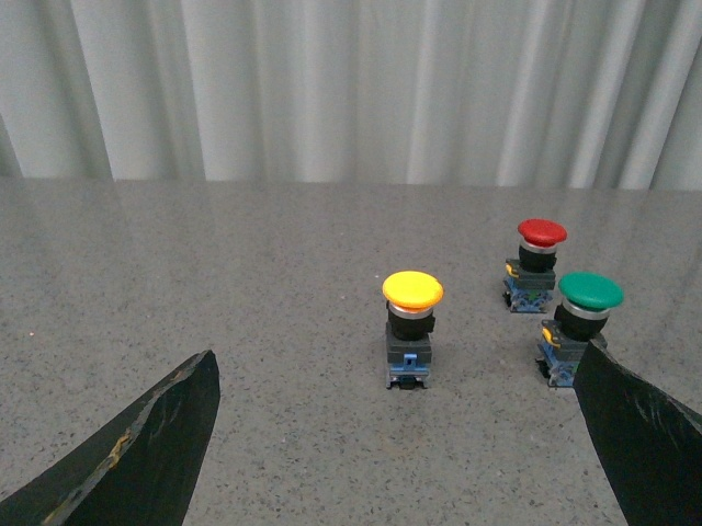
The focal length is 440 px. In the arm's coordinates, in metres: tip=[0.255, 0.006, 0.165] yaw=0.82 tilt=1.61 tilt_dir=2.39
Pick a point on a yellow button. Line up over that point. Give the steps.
Yellow button: pixel (412, 326)
Spot straight below the gripper: below the image
Offset right in the image ≈ 0.031 m
Offset up in the image ≈ 0.146 m
Image right, in the arm's axes = (cos(yaw), sin(yaw)) = (cos(0.82), sin(0.82)) = (0.682, 0.731)
Image up, in the arm's axes = (-sin(yaw), cos(yaw)) = (-0.731, 0.682)
Move = offset right × image right + offset up × image up = 0.031 × (0.682, 0.731) + 0.146 × (-0.731, 0.682) = (-0.086, 0.122) m
New position = tip + move = (0.255, 0.006) + (-0.086, 0.122) = (0.169, 0.128) m
Distance to move = √((-0.086)² + 0.122²) = 0.149 m
Lined up to begin with (within 0.02 m)? 0.149 ≥ 0.02, so no
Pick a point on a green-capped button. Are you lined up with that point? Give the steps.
Green-capped button: pixel (581, 323)
Spot straight below the gripper: below the image
Offset right in the image ≈ 0.139 m
Offset up in the image ≈ 0.147 m
Image right, in the arm's axes = (cos(yaw), sin(yaw)) = (cos(0.82), sin(0.82)) = (0.682, 0.731)
Image up, in the arm's axes = (-sin(yaw), cos(yaw)) = (-0.731, 0.682)
Move = offset right × image right + offset up × image up = 0.139 × (0.682, 0.731) + 0.147 × (-0.731, 0.682) = (-0.013, 0.202) m
New position = tip + move = (0.255, 0.006) + (-0.013, 0.202) = (0.242, 0.208) m
Distance to move = √((-0.013)² + 0.202²) = 0.202 m
Lined up (within 0.02 m)? 0.202 ≥ 0.02, so no
